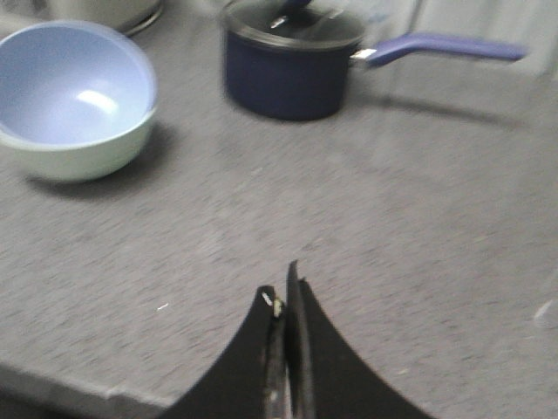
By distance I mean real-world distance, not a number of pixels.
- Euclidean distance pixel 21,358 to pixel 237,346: 9.3 inches
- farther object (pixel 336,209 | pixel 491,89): pixel 491,89
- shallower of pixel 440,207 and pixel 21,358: pixel 21,358
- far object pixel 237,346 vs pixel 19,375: pixel 19,375
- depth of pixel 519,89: 25.5 inches
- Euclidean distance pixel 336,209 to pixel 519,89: 17.2 inches
